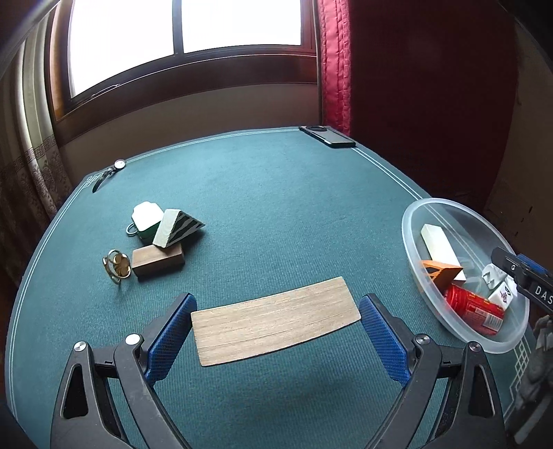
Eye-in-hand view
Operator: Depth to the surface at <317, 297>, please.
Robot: Around 11.0 cm
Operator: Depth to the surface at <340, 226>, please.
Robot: Around 24.5 cm
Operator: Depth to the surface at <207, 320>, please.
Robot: Around 9.7 cm
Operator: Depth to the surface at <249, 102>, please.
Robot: Around 61.6 cm
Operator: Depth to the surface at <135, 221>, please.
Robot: Around 22.4 cm
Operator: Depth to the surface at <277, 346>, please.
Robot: Around 9.2 cm
